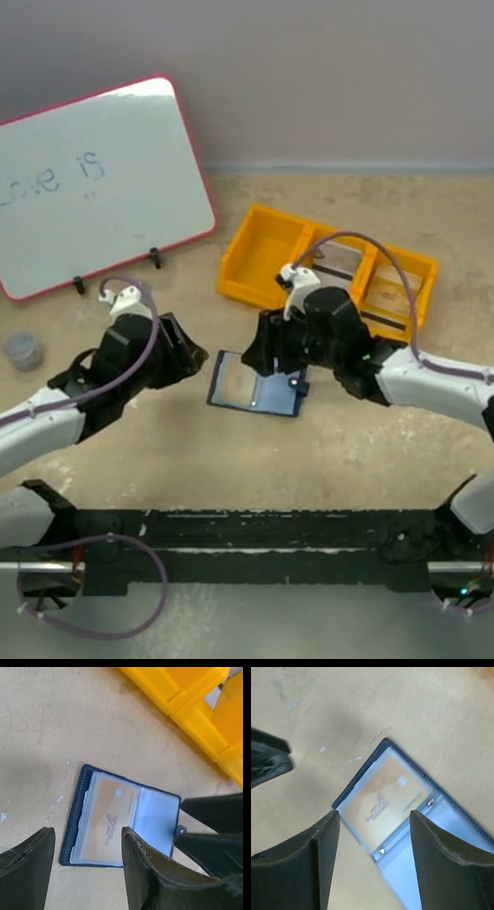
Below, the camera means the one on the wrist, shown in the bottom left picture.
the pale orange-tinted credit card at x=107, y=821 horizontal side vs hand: Right.
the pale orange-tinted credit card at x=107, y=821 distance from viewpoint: 25.0 centimeters.
